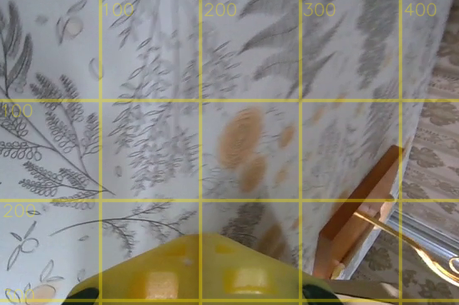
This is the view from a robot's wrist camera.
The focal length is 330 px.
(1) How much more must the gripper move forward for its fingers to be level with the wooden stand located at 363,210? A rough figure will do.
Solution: 0.30m.
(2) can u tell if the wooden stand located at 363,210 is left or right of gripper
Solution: Right.
